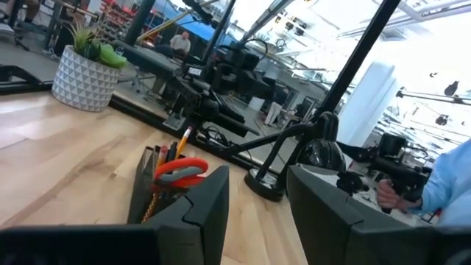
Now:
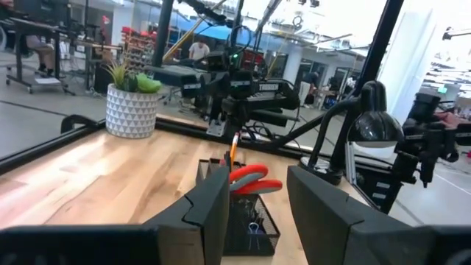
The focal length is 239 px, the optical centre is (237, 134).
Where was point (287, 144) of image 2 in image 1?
[240, 153]
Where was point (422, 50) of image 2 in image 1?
[379, 100]
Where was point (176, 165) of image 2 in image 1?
[121, 147]
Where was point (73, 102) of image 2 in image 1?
[23, 57]
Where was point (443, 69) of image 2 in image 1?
[392, 122]
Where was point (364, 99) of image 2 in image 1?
[319, 127]
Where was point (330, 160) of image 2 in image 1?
[278, 177]
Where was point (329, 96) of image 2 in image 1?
[293, 121]
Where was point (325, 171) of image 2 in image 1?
[270, 186]
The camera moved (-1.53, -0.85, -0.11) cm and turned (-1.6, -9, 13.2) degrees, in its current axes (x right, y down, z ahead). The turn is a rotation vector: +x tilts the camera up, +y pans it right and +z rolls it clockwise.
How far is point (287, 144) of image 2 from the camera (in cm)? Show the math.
Same point in image 1: (240, 153)
Lens distortion: small
Without the rotation = (240, 153) rotated by (1.6, 9, -13.2) degrees = (281, 141)
Disparity in x = 281 - 287 = -6 px, too small to triangulate
Depth by eye ~ 70.6 cm
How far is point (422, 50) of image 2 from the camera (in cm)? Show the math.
Same point in image 1: (379, 100)
Lens distortion: small
Without the rotation = (379, 100) rotated by (1.6, 9, -13.2) degrees = (422, 49)
Disparity in y = 49 - 50 = -1 px, too small to triangulate
Depth by eye ~ 305.5 cm
